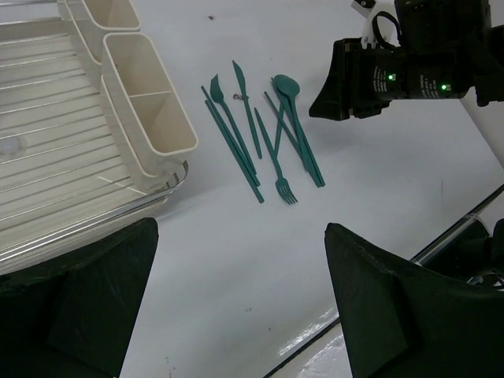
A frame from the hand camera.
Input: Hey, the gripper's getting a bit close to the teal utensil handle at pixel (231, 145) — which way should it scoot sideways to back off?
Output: right
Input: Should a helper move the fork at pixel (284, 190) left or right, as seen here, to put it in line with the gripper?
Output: left
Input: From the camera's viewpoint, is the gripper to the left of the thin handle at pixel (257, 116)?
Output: yes
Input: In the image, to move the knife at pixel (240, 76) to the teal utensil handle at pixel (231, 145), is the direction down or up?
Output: down
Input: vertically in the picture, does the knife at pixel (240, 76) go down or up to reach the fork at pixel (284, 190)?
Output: down
